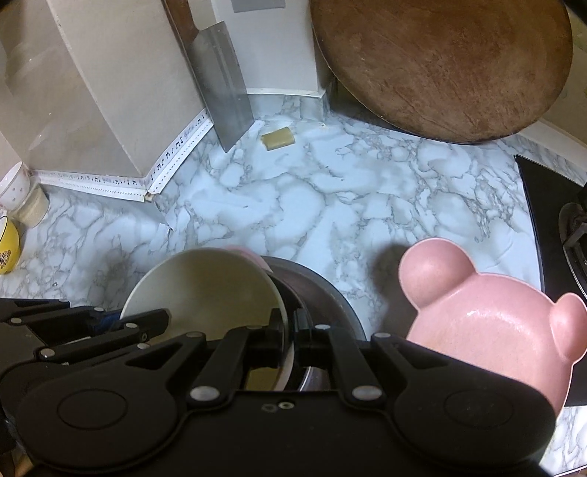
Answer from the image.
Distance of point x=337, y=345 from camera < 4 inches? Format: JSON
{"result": true}
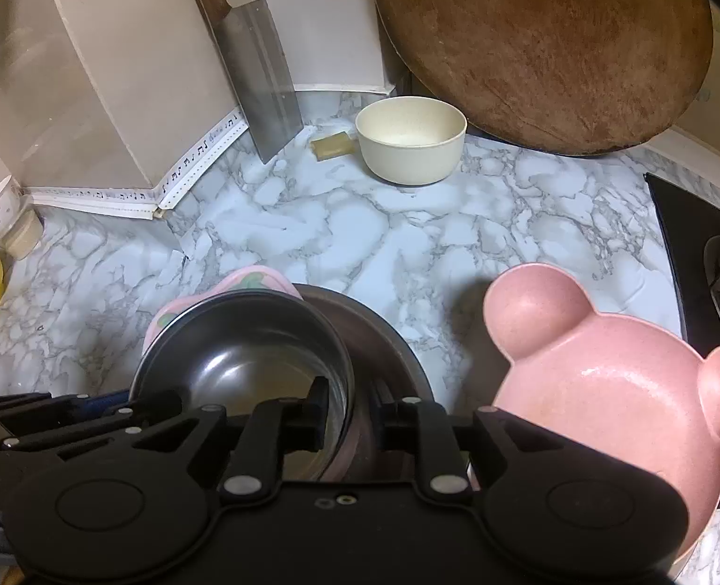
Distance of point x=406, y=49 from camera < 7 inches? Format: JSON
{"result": false}
